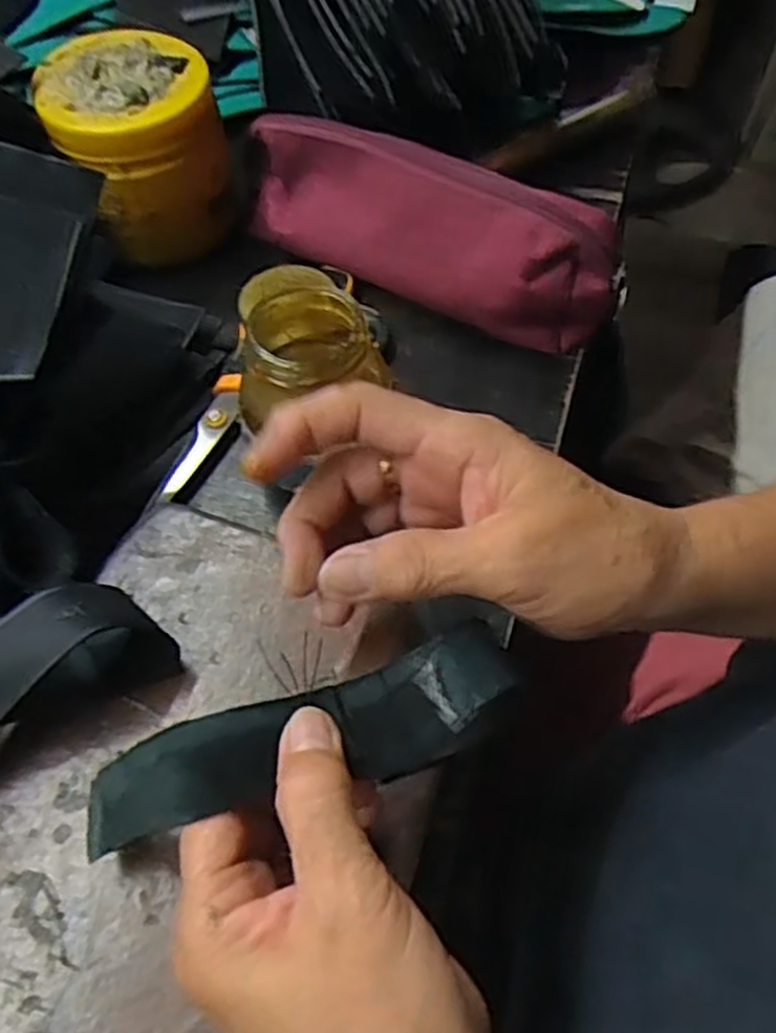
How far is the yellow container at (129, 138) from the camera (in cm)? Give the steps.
Edges: (132, 28), (133, 262)
Real size ≈ 13.3 cm
Size in the image = √((133 - 132)² + (262 - 28)²) = 234 px
Focal length ≈ 800 px
Depth = focal length · real size / size in the image = 800 · 13.3 / 234 = 45.5 cm
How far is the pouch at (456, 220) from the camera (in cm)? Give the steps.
Edges: (261, 170), (618, 296)
Real size ≈ 20.4 cm
Size in the image = √((618 - 261)² + (296 - 170)²) = 379 px
Depth = focal length · real size / size in the image = 800 · 20.4 / 379 = 43.1 cm
